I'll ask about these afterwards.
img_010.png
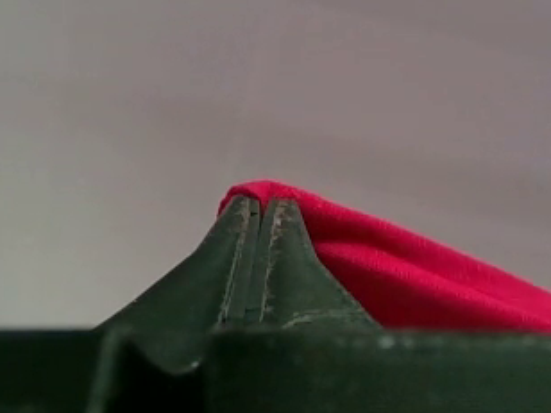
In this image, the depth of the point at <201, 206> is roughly 0.774m.
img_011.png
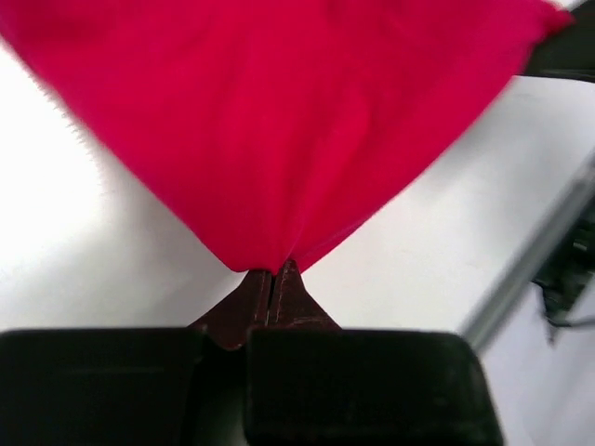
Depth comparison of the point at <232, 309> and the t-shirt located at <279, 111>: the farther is the t-shirt located at <279, 111>.
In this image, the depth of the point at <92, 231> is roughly 0.197m.
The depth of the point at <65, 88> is 0.179m.
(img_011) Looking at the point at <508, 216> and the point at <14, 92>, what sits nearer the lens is the point at <14, 92>.
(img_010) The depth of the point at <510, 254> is 0.839m.
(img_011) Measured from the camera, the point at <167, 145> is 0.197m away.
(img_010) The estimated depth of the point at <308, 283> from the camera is 0.097m.
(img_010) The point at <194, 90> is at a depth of 0.698m.
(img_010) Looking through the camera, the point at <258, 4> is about 0.654m away.
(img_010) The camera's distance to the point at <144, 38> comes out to 0.666m.
